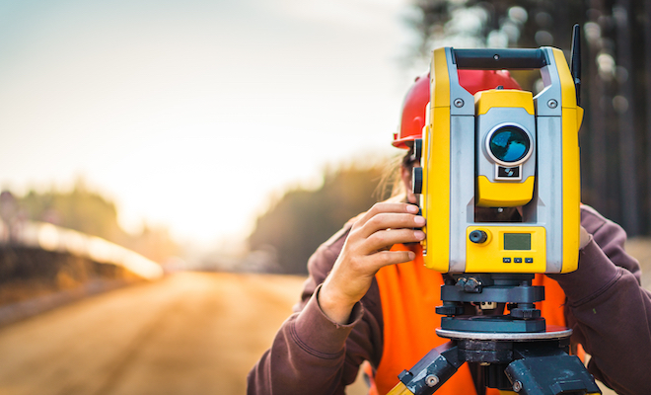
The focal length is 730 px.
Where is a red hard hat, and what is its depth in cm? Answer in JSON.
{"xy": [422, 99], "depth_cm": 130.7}
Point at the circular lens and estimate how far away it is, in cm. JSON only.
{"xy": [509, 144], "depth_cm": 96.8}
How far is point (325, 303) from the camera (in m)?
1.091
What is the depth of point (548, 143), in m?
0.984
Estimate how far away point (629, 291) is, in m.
1.083
